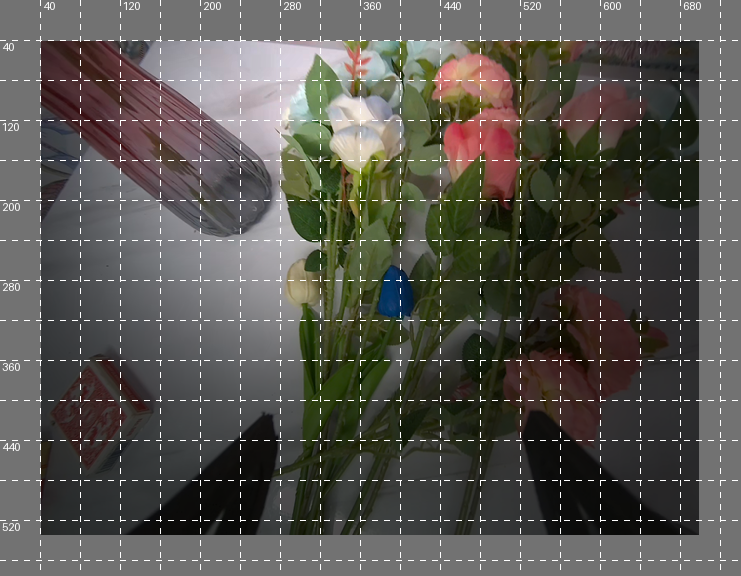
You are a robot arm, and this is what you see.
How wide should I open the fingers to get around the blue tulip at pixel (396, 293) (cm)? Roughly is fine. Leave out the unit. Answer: 3
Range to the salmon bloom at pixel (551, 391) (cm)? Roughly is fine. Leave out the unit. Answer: 18
